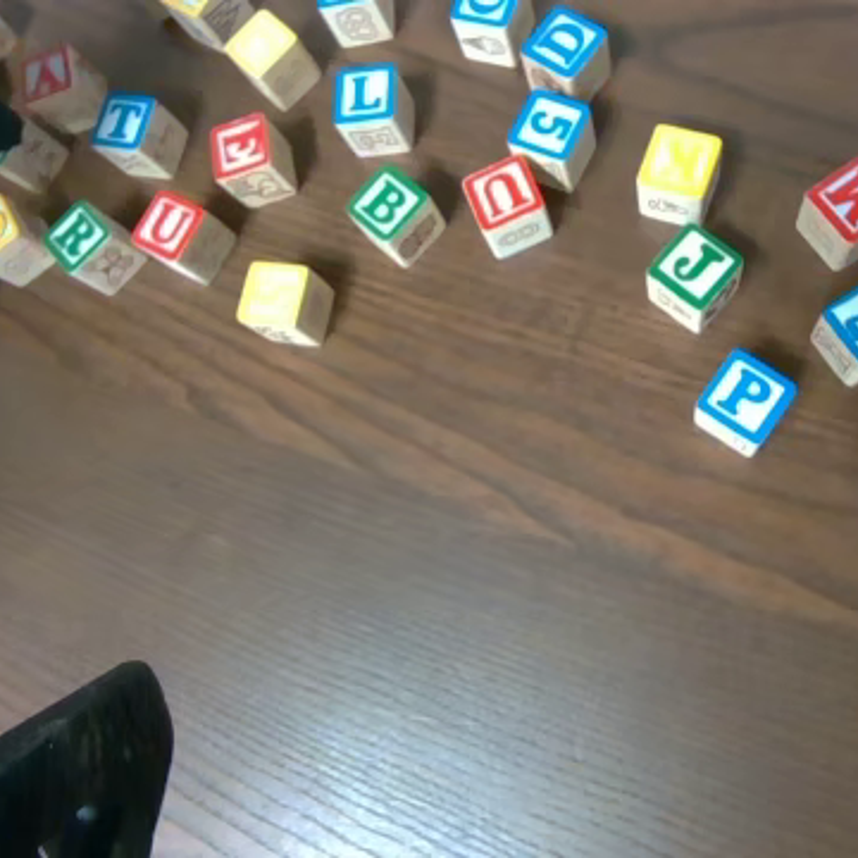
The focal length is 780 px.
**Question:** In a pixel editor, which arrow, left or right, would you hold to drag a marker placed on the yellow-faced cube near (289, 296) over to the yellow block near (680, 165)?
**Answer:** right

**Question:** Calling sorted(objects, key=lambda o: o.y) on pixel coordinates with y pointing down, which is first, the yellow block near (680, 165) or the yellow-faced cube near (289, 296)?
**Answer:** the yellow block

**Question:** If the yellow-faced cube near (289, 296) and the yellow block near (680, 165) traded places in a tray, with the yellow-faced cube near (289, 296) moving to where the yellow block near (680, 165) is, which way in the image would the yellow-faced cube near (289, 296) move, left or right?
**Answer:** right

